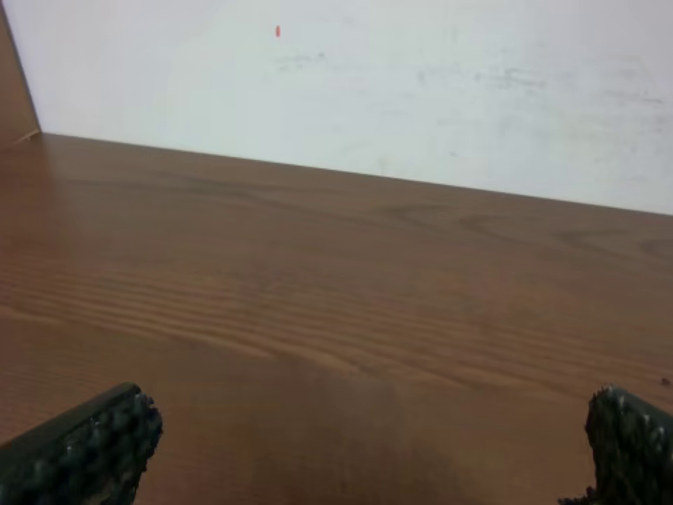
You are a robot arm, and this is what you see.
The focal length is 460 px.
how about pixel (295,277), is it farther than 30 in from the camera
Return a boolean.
False
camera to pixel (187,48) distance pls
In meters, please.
0.570 m.
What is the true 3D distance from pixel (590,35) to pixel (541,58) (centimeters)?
5.5 cm.
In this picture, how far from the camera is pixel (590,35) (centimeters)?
48.0 cm.
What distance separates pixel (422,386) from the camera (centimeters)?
31.0 cm.
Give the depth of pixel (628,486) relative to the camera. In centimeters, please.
7.8 cm.
